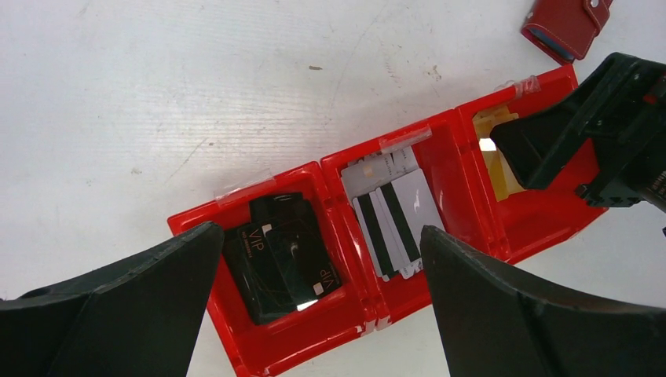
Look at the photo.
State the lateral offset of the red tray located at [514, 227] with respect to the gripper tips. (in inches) right by 7.2
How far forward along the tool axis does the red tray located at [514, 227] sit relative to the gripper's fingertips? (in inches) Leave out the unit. 4.1
